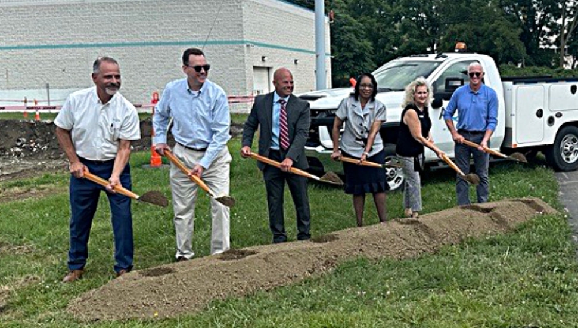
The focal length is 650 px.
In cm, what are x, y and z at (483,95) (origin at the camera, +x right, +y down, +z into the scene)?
(233, -82, 781)

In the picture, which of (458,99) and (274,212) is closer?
(274,212)

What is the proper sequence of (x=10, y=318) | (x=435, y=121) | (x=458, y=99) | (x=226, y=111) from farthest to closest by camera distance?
(x=435, y=121), (x=458, y=99), (x=226, y=111), (x=10, y=318)

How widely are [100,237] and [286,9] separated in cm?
2910

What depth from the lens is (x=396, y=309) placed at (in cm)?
468

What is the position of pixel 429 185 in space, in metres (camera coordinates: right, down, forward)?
(2.20, 0.33, 10.19)

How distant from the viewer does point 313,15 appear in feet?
126

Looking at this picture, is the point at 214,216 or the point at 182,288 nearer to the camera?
the point at 182,288

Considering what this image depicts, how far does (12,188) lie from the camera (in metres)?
11.1

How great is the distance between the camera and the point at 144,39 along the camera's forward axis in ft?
101

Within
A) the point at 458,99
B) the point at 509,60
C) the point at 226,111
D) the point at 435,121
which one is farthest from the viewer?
the point at 509,60

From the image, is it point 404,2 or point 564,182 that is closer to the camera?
point 564,182

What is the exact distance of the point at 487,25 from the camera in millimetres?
51031

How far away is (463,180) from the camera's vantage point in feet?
26.0

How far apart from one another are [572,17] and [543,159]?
46.6 meters

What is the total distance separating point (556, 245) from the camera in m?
6.22

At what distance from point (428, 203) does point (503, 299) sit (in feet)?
13.2

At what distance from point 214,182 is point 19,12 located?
29222 millimetres

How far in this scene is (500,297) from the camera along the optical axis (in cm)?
488

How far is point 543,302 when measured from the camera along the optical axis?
15.9 feet

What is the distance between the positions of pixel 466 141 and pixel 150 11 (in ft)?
82.6

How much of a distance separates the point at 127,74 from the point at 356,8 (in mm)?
41762

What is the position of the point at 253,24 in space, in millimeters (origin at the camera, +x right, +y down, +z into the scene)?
(-1682, -6600, 30969)
